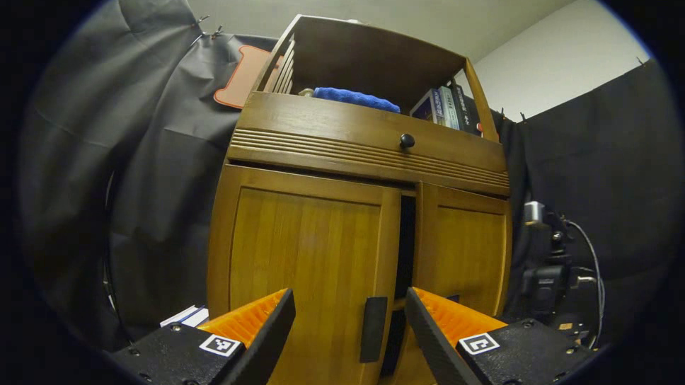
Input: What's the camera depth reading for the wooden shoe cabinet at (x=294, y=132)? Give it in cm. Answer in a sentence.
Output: In camera coordinates, the wooden shoe cabinet at (x=294, y=132) has a depth of 32.4 cm.
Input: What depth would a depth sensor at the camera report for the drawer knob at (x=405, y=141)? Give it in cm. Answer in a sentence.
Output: The z-distance from the camera to the drawer knob at (x=405, y=141) is 34.1 cm.
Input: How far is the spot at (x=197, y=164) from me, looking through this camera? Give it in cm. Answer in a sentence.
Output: The camera's distance to the spot at (x=197, y=164) comes out to 56.1 cm.
